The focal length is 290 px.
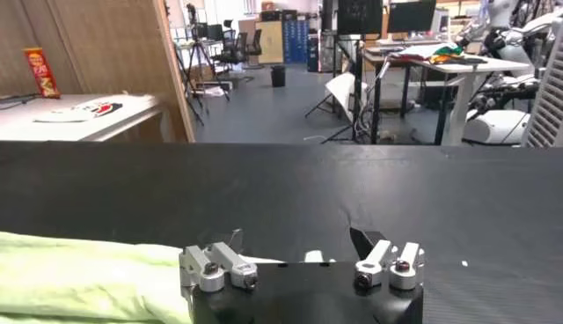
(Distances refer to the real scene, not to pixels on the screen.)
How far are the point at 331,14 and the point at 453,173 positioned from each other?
2.700 m

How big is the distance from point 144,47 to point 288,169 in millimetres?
1250

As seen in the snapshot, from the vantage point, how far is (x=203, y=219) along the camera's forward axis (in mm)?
405

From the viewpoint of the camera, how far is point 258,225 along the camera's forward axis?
0.385 meters

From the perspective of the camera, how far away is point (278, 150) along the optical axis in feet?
1.955

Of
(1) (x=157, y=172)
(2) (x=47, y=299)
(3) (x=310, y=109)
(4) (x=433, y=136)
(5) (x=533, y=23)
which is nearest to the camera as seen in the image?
(2) (x=47, y=299)

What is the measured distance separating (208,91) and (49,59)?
3.549 meters

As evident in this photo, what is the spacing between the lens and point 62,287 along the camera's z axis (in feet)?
0.920

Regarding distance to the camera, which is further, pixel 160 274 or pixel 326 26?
pixel 326 26

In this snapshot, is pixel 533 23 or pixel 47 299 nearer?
pixel 47 299

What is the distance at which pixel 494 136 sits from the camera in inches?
90.70

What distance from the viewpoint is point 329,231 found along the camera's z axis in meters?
0.365

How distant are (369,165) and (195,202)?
0.300 m

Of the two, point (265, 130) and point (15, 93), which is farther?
point (265, 130)

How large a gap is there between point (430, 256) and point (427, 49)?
5.396ft

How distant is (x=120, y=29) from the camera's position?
53.07 inches

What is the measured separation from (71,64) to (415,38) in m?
3.230

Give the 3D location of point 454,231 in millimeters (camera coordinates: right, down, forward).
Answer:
(208, 79, 351)

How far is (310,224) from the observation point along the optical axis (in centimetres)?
38.2

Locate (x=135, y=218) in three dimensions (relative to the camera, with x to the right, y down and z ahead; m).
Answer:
(-0.214, 0.075, 0.418)

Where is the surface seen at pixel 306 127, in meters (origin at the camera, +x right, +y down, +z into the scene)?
(0.248, -0.431, 3.136)

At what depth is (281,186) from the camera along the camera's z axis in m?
0.471

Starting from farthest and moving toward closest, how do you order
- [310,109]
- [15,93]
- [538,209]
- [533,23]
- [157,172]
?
1. [310,109]
2. [533,23]
3. [15,93]
4. [157,172]
5. [538,209]
